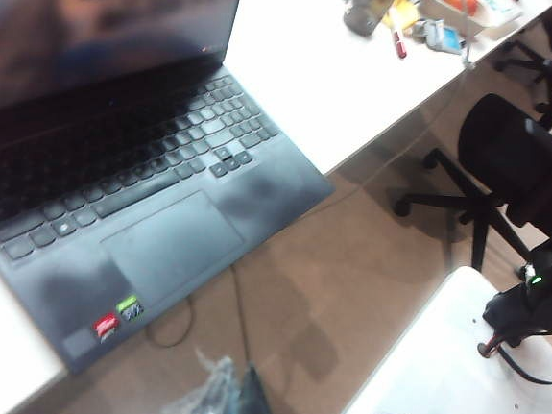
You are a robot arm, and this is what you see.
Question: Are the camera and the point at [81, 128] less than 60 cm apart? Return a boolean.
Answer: True

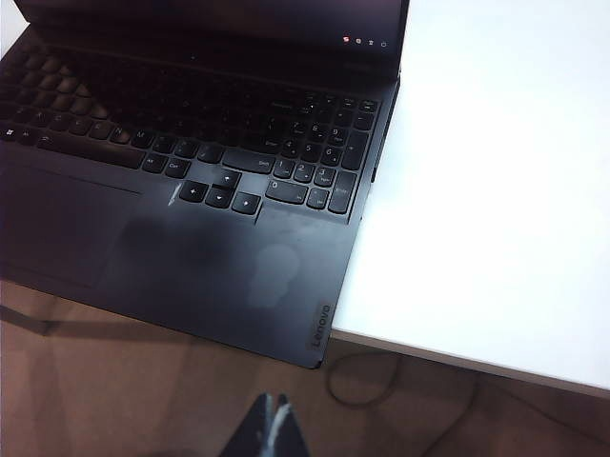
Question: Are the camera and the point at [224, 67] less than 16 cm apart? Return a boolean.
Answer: False

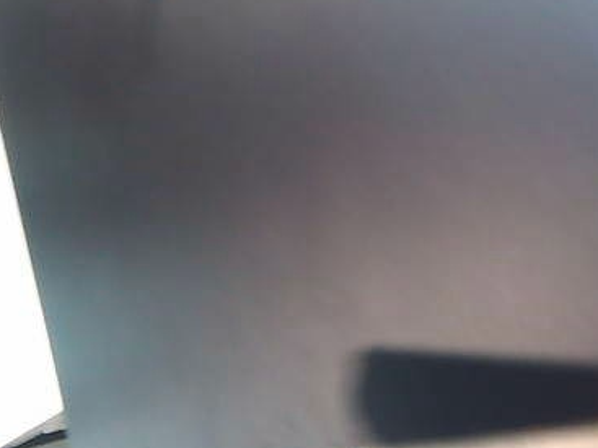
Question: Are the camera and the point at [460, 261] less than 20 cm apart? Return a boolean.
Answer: True

